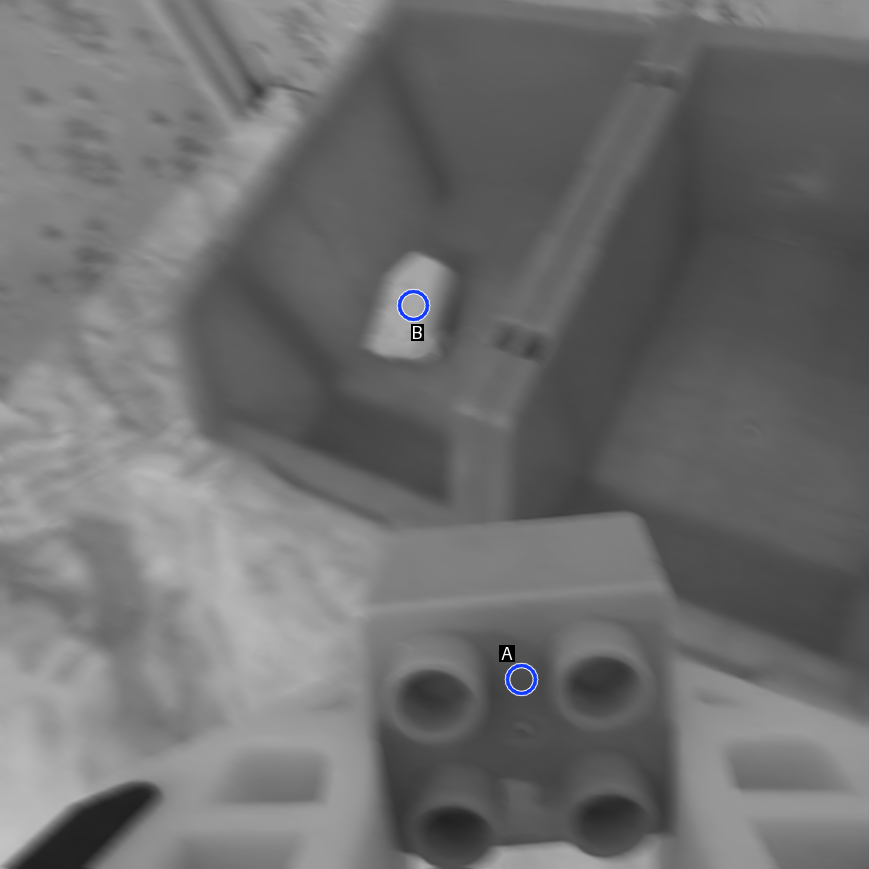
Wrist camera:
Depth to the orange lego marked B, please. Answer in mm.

about 364mm

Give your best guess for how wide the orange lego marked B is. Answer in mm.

about 39mm

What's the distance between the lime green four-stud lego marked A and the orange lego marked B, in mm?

about 310mm

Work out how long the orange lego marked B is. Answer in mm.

about 56mm

